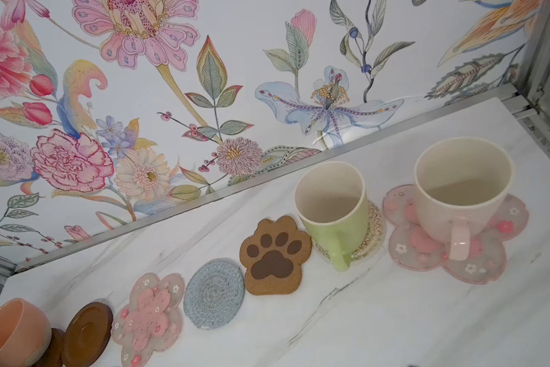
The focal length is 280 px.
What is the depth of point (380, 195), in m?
0.41
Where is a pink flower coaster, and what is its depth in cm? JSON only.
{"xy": [494, 256], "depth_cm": 31.5}
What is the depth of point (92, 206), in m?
0.61
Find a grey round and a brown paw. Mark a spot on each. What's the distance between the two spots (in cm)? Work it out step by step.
Grey round: at (213, 299), depth ≈ 43.7 cm
Brown paw: at (275, 256), depth ≈ 42.8 cm
Gap in the image plane ≈ 11.5 cm
Depth gap = 43.7 - 42.8 = 0.9 cm
Straight-line distance = √(gap in the image plane² + depth gap²) = √(11.5² + 0.9²) = 11.5 cm
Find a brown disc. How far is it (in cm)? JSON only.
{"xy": [88, 333], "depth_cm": 50.6}
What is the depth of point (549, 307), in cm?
27.9
